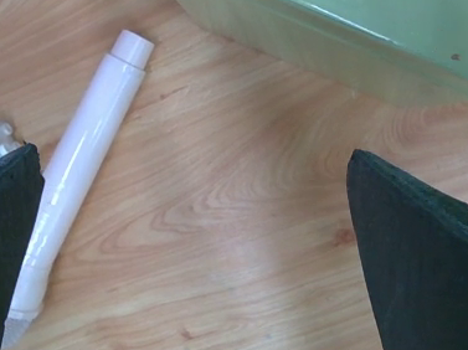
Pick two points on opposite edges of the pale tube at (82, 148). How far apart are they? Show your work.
Physical size ≈ 20.5 cm
Edges: (8, 316), (134, 33)
Size in the image = √((134 − 8)² + (316 − 33)²) = 310 px
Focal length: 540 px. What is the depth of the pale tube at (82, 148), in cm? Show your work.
Distance from the camera = focal length × physical size ÷ size in the image = 540 × 20.5 ÷ 310 = 35.7 cm
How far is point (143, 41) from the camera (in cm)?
36.7
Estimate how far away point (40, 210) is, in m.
0.360
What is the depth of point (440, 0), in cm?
18.2
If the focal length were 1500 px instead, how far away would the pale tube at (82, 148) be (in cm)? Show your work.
Distance from the camera = focal length × physical size ÷ size in the image = 1500 × 20.5 ÷ 310 = 99.2 cm
